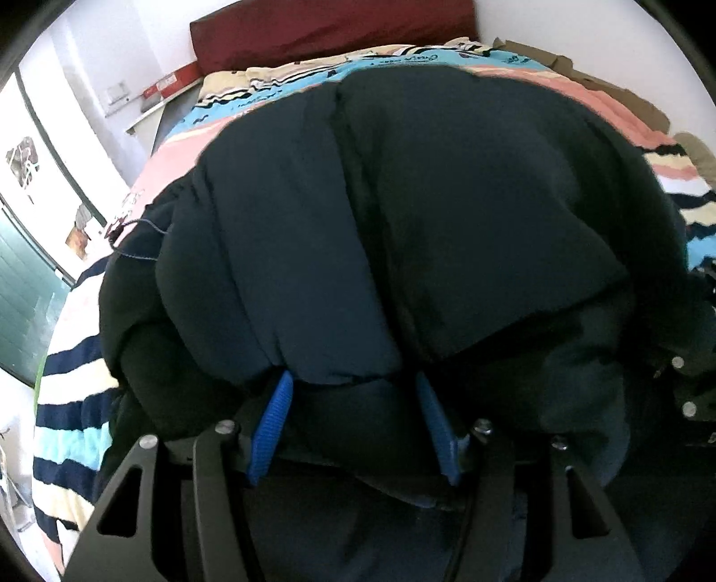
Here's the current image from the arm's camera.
### Give the depth of the point at (224, 190) relative to the camera.
A) 17.9 cm
B) 29.2 cm
C) 6.8 cm
D) 11.0 cm
D) 11.0 cm

### Is the point at (181, 114) nearer the camera than the point at (225, 311), or is it the reverse?
A) the point at (181, 114)
B) the point at (225, 311)
B) the point at (225, 311)

### What is the Euclidean distance between the point at (303, 183) and the point at (181, 114)?
A) 32.4 cm
B) 137.6 cm
C) 283.6 cm
D) 66.7 cm
B) 137.6 cm

### how far away is the point at (225, 311) from the point at (219, 346)
Measure in centimeters.
1.5 cm

